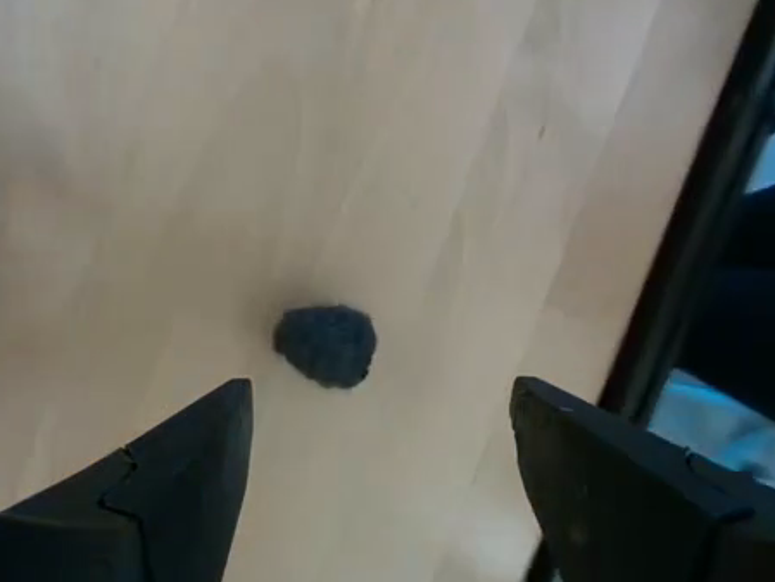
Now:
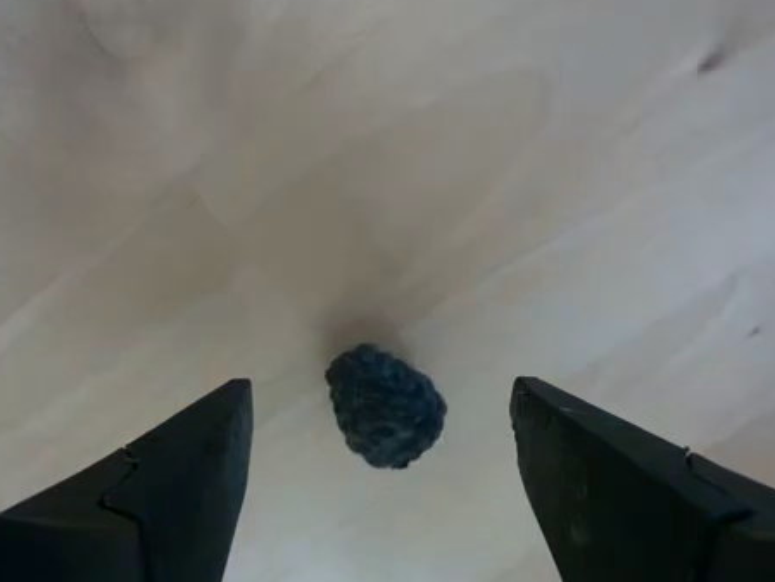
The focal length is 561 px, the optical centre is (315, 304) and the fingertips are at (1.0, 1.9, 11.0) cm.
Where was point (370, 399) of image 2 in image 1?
[314, 344]
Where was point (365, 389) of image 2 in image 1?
[306, 339]
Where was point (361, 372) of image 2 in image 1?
[296, 329]
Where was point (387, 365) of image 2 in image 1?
[309, 315]
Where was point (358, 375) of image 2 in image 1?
[296, 333]
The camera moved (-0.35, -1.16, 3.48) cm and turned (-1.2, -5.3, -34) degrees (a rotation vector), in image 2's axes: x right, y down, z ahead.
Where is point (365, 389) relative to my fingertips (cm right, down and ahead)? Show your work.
Match in image 1: (306, 339)
Lens distortion: small
Without the rotation = (306, 339) rotated by (1.2, 5.3, 34) degrees = (340, 332)
Disparity in y = 332 - 389 = -57 px
Pixels from centre = 332 - 304 = 28 px
Depth = (focal length * move down - pixels from centre * move ahead) / disparity = (561 * (-1.16) - 28 * 3.48) / (-57) = (-650.76 - 97.44) / (-57) = -748.2 / (-57) = 13.1 cm
Right of the camera = (x - centre x) * depth / focal length = (365 - 315) * 13.1 / 561 = 1.2 cm
Down from the camera = (y - centre y) * depth / focal length = (389 - 304) * 13.1 / 561 = 2.0 cm
Offset = (right, down, depth) - fingertips = (1.2, 2.0, 13.1) - (1.0, 1.9, 11.0) = (0.2, 0.1, 2.1) cm
Would the fingertips close on that exact spot? no
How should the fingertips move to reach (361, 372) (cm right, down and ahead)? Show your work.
Match in image 1: (296, 329)
Lens distortion: small
Without the rotation = (296, 329) rotated by (1.2, 5.3, 34) degrees = (338, 318)
Disparity in y = 318 - 372 = -54 px
Pixels from centre = 318 - 304 = 14 px
Depth = (focal length * move down - pixels from centre * move ahead) / disparity = (561 * (-1.16) - 14 * 3.48) / (-54) = (-650.76 - 48.72) / (-54) = -699.48 / (-54) = 13.0 cm
Right of the camera = (x - centre x) * depth / focal length = (361 - 315) * 13.0 / 561 = 1.1 cm
Down from the camera = (y - centre y) * depth / focal length = (372 - 304) * 13.0 / 561 = 1.6 cm
Offset = (right, down, depth) - fingertips = (1.1, 1.6, 13.0) - (1.0, 1.9, 11.0) = (0.1, -0.3, 2.0) cm
Would the fingertips close on that exact spot? no
